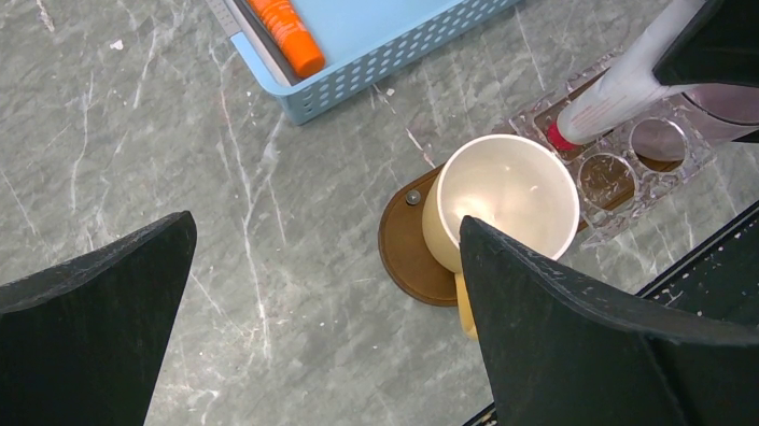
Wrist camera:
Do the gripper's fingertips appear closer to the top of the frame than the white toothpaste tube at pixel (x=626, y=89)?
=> No.
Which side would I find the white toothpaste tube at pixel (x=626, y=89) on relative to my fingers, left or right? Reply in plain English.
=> I'd say right.
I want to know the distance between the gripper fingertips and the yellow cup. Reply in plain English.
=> 188mm away.
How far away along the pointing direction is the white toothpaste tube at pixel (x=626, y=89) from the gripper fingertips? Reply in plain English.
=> 131mm.
